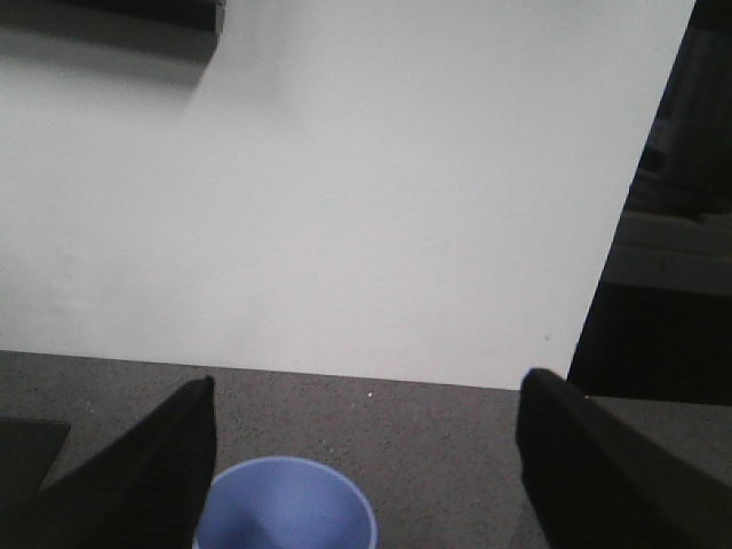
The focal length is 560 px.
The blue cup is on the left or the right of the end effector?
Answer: Left
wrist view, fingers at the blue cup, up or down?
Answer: Down
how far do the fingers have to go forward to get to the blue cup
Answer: 5.1 in
